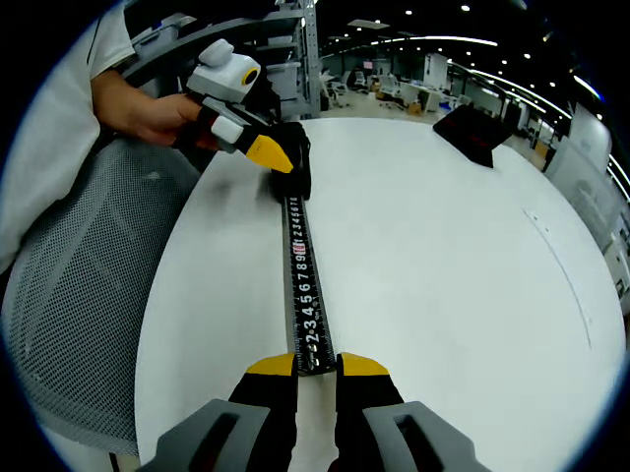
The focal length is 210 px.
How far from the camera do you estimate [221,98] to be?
0.191m

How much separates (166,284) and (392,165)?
1.146ft

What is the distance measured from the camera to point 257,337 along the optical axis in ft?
0.465

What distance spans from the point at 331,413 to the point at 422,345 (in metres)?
0.083

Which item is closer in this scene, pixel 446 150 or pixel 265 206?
pixel 265 206

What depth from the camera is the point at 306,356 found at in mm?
106

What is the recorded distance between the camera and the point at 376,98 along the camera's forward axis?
11.355ft

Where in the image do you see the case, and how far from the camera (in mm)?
(302,180), 220 mm

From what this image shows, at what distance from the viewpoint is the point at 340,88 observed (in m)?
3.473

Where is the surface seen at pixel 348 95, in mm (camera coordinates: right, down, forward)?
(675, -3327, 3555)

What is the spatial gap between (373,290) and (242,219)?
0.160 m

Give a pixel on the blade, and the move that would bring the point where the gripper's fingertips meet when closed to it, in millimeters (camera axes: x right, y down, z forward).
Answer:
(302, 306), offset (-14, -22, 16)

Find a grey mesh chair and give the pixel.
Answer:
(90,296)

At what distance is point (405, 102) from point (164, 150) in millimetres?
4538

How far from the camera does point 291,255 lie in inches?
6.82

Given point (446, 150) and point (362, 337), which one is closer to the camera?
point (362, 337)

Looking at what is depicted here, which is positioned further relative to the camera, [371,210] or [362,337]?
[371,210]

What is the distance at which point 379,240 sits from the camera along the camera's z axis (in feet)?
0.657

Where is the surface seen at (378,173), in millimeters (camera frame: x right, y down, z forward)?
(90, -113, 284)

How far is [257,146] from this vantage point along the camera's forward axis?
18.8cm
